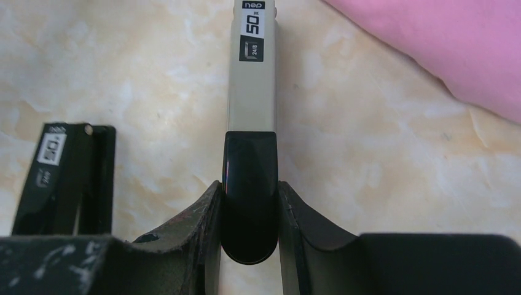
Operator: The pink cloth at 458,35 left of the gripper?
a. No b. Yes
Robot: a.
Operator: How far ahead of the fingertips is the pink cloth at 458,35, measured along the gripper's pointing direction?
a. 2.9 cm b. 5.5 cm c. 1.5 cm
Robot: b.
